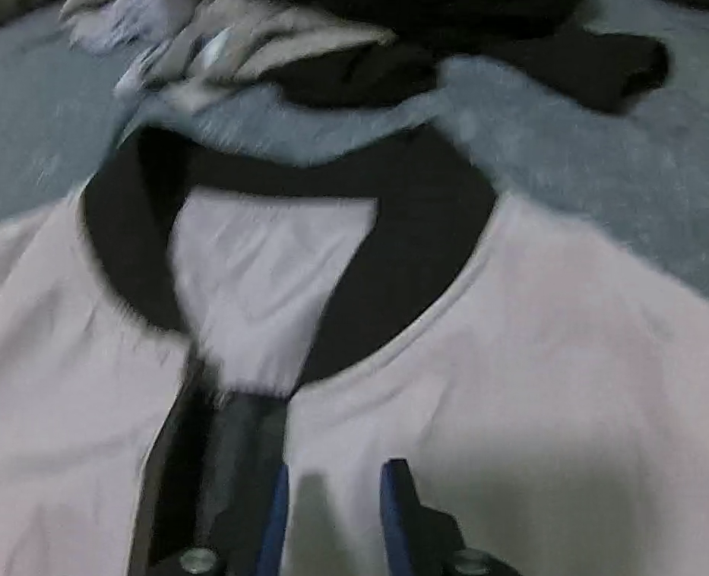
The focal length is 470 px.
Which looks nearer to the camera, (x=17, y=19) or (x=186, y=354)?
(x=186, y=354)

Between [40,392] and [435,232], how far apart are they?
0.531 ft

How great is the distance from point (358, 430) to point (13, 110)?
1.333 feet

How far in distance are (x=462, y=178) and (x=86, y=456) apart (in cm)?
17.1

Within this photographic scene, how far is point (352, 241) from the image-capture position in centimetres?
19.0

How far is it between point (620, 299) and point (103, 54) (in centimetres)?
43.6

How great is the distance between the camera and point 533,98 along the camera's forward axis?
26.5cm

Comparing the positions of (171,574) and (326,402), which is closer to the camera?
(171,574)

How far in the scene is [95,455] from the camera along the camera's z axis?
13.3 cm

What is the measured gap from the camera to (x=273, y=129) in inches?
9.96

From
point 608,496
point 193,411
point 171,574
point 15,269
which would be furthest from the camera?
point 15,269

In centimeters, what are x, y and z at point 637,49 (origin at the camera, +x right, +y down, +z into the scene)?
(18.7, -16.6, 24.0)

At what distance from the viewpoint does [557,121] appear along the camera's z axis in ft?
0.823

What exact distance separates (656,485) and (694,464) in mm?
16

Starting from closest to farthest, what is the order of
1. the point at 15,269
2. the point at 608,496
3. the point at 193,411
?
1. the point at 608,496
2. the point at 193,411
3. the point at 15,269

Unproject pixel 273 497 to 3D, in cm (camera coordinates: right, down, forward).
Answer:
(-1.9, 4.8, 10.0)

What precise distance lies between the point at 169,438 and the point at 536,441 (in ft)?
0.382

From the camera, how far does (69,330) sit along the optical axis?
0.548ft

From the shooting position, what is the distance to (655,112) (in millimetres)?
261

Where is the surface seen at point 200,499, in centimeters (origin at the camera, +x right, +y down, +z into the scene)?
(-4.8, 6.6, 13.0)

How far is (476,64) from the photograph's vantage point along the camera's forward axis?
28.7cm

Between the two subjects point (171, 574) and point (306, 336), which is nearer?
point (171, 574)

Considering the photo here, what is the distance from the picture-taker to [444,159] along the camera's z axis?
0.182 meters
